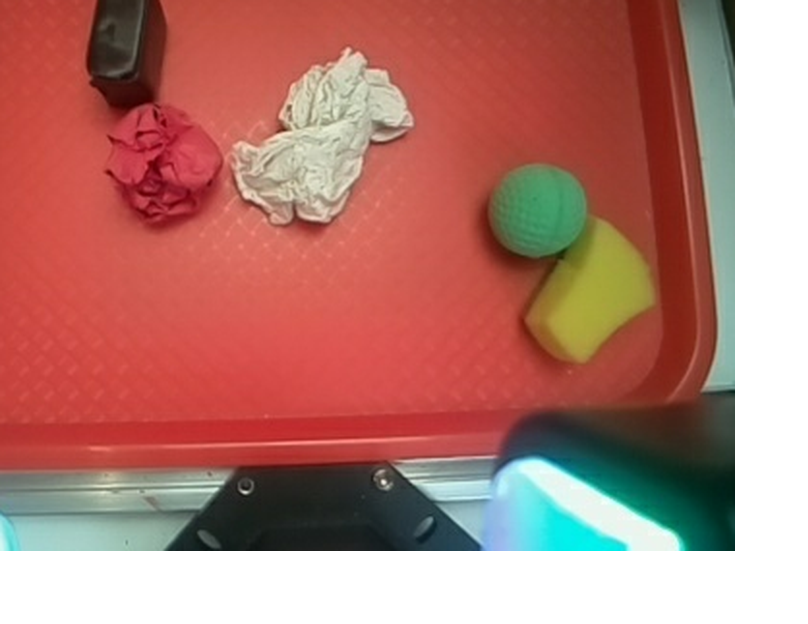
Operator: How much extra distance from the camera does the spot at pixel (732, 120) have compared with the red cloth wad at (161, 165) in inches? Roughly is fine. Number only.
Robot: 3
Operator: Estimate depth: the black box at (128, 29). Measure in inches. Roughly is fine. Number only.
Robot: 10
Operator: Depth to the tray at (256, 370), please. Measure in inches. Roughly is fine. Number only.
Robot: 11
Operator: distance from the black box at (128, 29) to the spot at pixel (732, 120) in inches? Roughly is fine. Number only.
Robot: 12
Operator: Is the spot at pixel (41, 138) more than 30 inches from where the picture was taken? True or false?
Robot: false
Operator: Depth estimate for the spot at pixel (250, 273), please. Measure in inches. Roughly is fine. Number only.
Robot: 12
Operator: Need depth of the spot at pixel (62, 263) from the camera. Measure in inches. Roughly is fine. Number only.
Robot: 11
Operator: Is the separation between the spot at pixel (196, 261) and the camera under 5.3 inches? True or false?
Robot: false
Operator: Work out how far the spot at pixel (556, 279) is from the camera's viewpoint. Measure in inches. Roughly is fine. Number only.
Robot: 12
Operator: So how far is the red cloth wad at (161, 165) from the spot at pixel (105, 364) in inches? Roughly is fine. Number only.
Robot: 4
